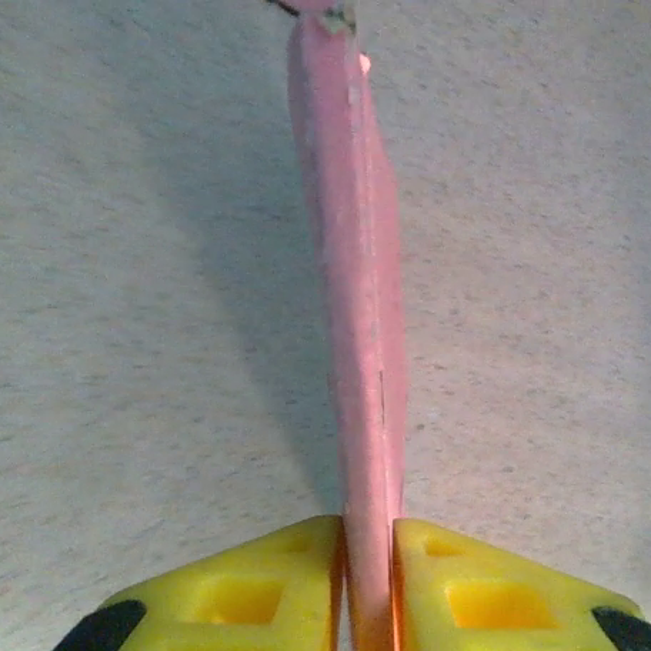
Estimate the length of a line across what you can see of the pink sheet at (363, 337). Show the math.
Physical size ≈ 8.0 cm
Opposite edges: (330, 32), (391, 585)
Apparent size = √((391 - 330)² + (585 - 32)²) = 556 px
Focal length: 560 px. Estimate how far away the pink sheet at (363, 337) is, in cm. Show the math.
Distance from the camera = focal length · physical size / apparent size = 560 · 8.0 / 556 = 8.1 cm
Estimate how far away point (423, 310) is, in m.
0.364
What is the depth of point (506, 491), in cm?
38.9
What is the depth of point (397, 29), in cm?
35.9
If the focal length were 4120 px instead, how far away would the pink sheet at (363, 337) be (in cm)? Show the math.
Distance from the camera = focal length · physical size / apparent size = 4120 · 8.0 / 556 = 59.3 cm
